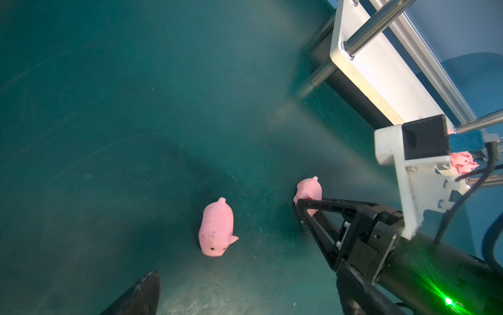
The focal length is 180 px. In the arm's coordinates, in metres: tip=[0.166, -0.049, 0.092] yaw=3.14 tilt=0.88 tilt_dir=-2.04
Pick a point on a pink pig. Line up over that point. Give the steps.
Pink pig: at (217, 237)
Where the gripper would land: (206, 256)
Gap right in the image ≈ 0.005 m
Gap up in the image ≈ 0.015 m
Image right, in the arm's axes = (cos(yaw), sin(yaw)) = (cos(3.14), sin(3.14)) = (-1.000, 0.002)
Image up, in the arm's axes = (-sin(yaw), cos(yaw)) = (-0.002, -1.000)
Move = gap right × image right + gap up × image up = 0.005 × (-1.000, 0.002) + 0.015 × (-0.002, -1.000) = (-0.005, -0.015) m
Target = tip + move = (0.166, -0.049) + (-0.005, -0.015) = (0.161, -0.064) m
Length of the move = √((-0.005)² + (-0.015)²) = 0.016 m
Lined up already (within 0.02 m)? 0.016 < 0.02, so yes
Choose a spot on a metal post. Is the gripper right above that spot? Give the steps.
Metal post: at (380, 21)
Where the gripper would land: (206, 256)
Gap right in the image ≈ 0.177 m
Gap up in the image ≈ 0.255 m
Image right, in the arm's axes = (cos(yaw), sin(yaw)) = (cos(3.14), sin(3.14)) = (-1.000, 0.002)
Image up, in the arm's axes = (-sin(yaw), cos(yaw)) = (-0.002, -1.000)
Move = gap right × image right + gap up × image up = 0.177 × (-1.000, 0.002) + 0.255 × (-0.002, -1.000) = (-0.178, -0.255) m
Target = tip + move = (0.166, -0.049) + (-0.178, -0.255) = (-0.012, -0.304) m
Length of the move = √((-0.178)² + (-0.255)²) = 0.311 m
Lined up (within 0.02 m)? 0.311 ≥ 0.02, so no
